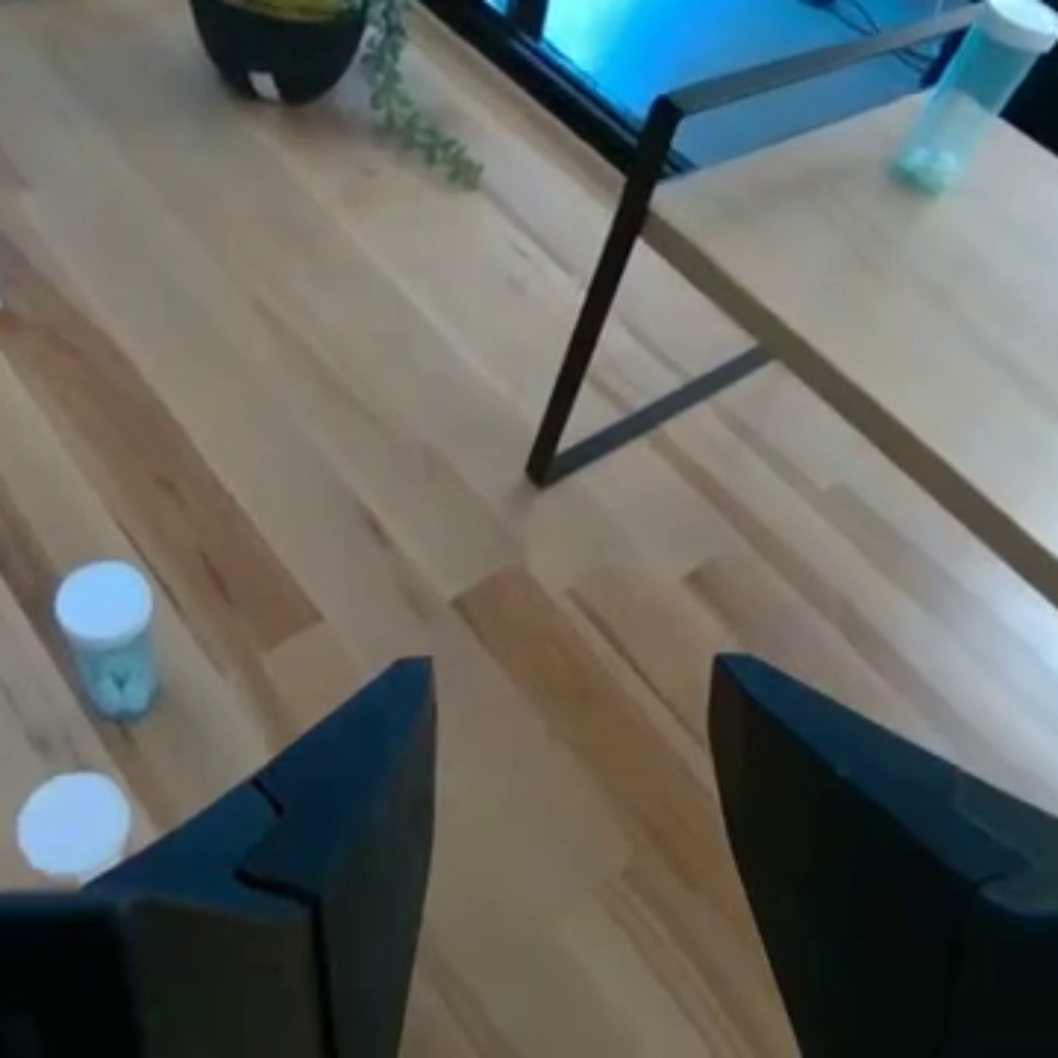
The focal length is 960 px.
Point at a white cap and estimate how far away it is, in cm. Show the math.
Pixel: (77, 818)
Opposite edges: (19, 828), (127, 828)
Apparent size = 127 - 19 = 108 px
True size ≈ 2.6 cm
Depth = focal length × true size / apparent size = 960 × 2.6 / 108 = 23.1 cm
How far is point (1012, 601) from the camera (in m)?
0.451
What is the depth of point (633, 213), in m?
0.309
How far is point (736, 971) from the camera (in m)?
0.321
